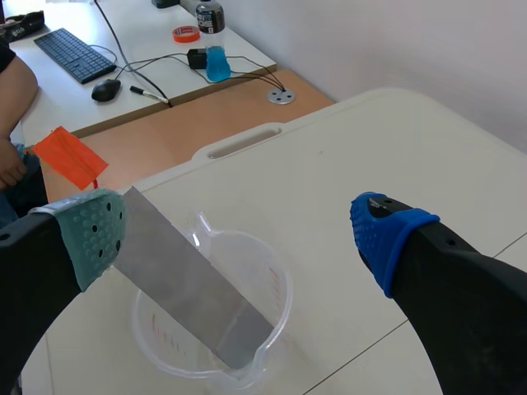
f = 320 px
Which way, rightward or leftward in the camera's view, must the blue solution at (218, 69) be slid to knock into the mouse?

Leftward

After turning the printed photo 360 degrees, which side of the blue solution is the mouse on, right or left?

Left

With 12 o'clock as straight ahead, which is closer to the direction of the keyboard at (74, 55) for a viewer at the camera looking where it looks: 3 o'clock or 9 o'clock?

9 o'clock

